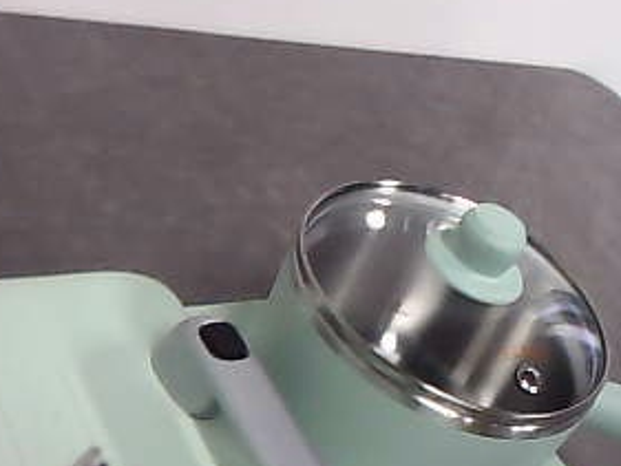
| depth at pixel (376, 456) | 0.41 m. |
| lens-to-pixel (164, 69) distance | 0.81 m. |
| pixel (184, 138) distance from lens | 0.75 m. |
| depth offset pixel (600, 34) relative to pixel (396, 339) | 0.75 m. |
| camera proximity pixel (571, 146) vs pixel (235, 350) | Pixel (235, 350). |
| true distance pixel (235, 350) to pixel (600, 34) | 0.90 m. |
| real distance pixel (184, 138) to pixel (396, 339) | 0.37 m. |
